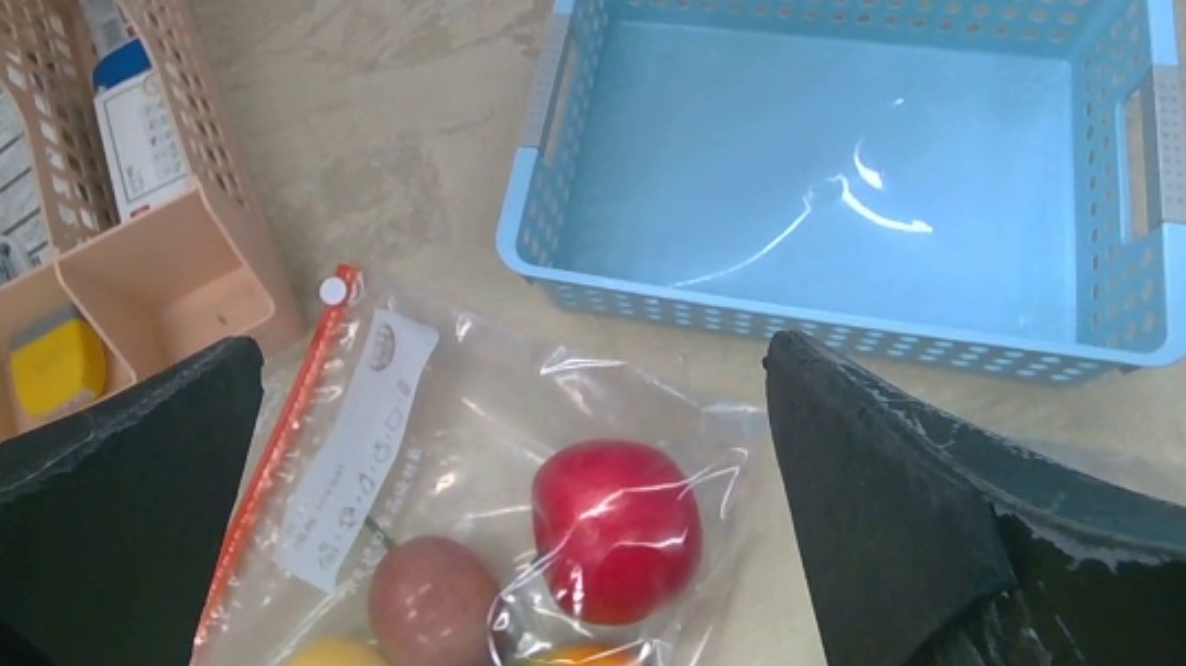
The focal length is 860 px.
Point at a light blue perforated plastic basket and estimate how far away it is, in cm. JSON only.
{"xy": [891, 146], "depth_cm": 48.1}
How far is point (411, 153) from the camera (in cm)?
53.2
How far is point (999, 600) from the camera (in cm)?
7.3
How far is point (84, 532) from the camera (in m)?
0.091
